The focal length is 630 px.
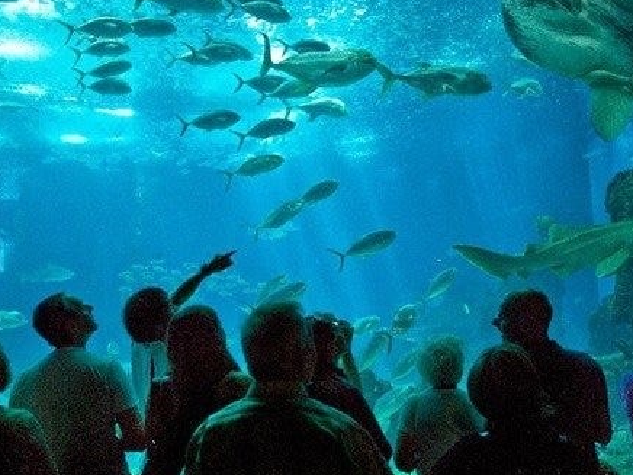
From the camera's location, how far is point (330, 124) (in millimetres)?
33708

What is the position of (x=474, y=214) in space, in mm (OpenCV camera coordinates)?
(14513, -2130, 60044)

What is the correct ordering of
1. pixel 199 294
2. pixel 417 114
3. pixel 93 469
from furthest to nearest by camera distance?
pixel 199 294, pixel 417 114, pixel 93 469

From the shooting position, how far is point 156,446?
8.53ft

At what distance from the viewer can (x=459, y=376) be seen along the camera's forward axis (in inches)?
140

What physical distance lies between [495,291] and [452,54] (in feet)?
36.2

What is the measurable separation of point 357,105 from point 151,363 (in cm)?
2767

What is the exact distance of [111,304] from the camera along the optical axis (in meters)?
50.6

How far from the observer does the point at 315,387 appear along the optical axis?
118 inches

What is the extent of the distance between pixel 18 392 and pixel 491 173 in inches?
2019

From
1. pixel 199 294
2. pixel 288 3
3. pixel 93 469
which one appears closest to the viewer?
pixel 93 469

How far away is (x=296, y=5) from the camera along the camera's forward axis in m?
17.7

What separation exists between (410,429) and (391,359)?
31909mm

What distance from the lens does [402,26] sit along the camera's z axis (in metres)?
20.0

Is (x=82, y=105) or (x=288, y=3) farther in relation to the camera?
(x=82, y=105)

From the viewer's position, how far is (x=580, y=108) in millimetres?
30989

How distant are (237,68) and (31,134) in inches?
692

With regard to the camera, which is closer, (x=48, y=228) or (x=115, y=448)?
(x=115, y=448)

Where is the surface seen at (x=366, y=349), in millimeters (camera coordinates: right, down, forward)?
(979, 2218, 12566)

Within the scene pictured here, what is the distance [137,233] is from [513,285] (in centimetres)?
4473

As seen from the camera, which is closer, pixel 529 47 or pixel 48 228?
pixel 529 47

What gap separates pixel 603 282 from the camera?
4901 cm

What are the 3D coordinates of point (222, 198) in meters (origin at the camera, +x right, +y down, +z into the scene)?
(-10.14, -4.23, 67.48)
